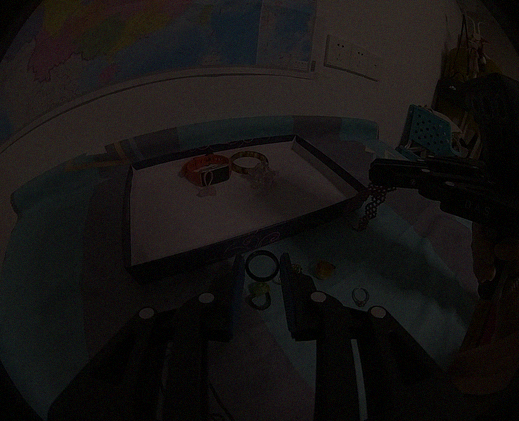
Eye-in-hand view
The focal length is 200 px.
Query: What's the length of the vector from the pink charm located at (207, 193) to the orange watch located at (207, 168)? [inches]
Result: ~1.3 inches
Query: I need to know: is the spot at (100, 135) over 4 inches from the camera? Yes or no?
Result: yes
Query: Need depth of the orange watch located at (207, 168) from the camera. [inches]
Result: ~10.1 inches
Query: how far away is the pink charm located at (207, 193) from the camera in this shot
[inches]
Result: ~9.9 inches
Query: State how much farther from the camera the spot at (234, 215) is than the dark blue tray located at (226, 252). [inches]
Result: ~2.0 inches
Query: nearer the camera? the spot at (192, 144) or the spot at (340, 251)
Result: the spot at (340, 251)
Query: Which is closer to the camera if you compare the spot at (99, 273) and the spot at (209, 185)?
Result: the spot at (99, 273)
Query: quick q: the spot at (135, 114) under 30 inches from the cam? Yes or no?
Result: yes
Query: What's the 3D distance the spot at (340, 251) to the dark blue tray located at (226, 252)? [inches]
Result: ~4.9 inches
